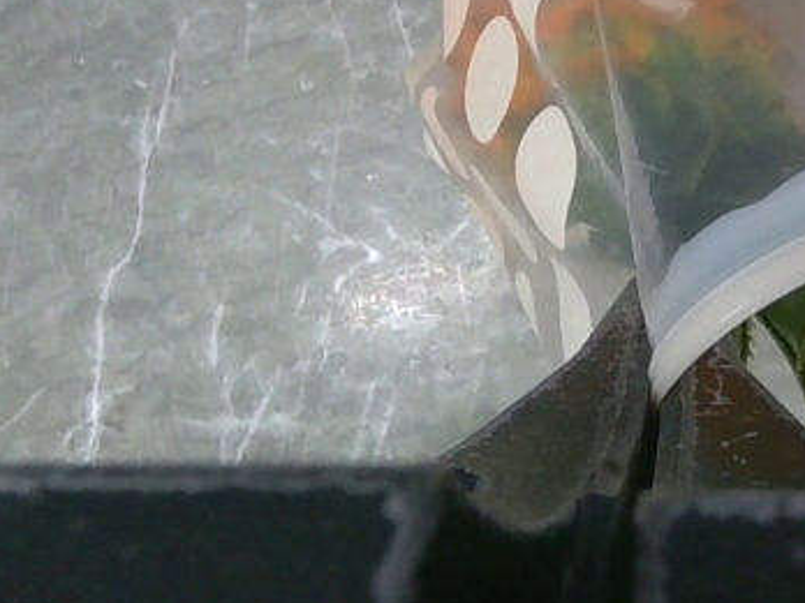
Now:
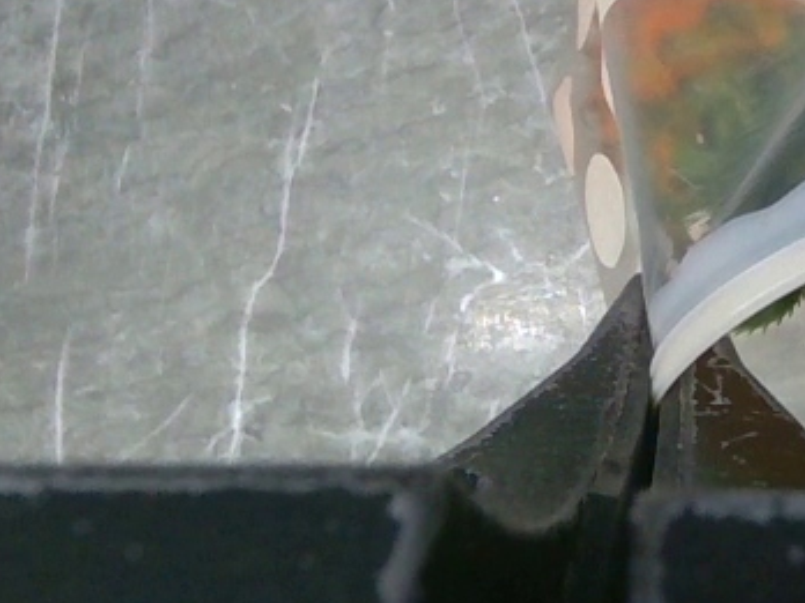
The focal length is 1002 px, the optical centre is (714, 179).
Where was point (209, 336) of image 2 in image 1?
[61, 325]
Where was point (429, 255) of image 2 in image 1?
[299, 235]
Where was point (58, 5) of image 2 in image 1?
out of view
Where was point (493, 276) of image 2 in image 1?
[368, 255]
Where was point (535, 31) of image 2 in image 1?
[407, 4]
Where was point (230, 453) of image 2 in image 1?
[87, 447]
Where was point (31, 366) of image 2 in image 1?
out of view
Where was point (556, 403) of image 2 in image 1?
on the gripper
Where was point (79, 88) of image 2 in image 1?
out of view
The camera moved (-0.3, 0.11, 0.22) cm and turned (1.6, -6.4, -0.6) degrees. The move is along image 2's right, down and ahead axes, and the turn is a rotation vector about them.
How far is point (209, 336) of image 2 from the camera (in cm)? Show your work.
Match in image 1: (61, 325)
Lens distortion: too large to triangulate
Depth ≈ 41.5 cm
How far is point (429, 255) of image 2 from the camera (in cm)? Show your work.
Match in image 1: (299, 235)
Lens distortion: small
With the camera's turn undone = (299, 235) rotated by (-1.6, 6.4, 0.6) degrees = (424, 257)
Disparity in x = 424 - 429 = -5 px, too small to triangulate
Depth ≈ 39.7 cm
